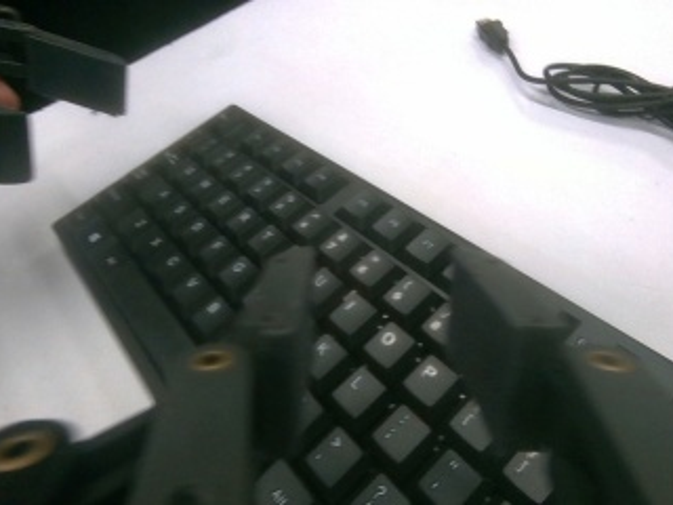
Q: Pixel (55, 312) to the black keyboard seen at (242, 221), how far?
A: 0.107 m.
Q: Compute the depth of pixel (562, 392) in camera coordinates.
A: 0.067 m.
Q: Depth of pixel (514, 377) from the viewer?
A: 0.073 m.
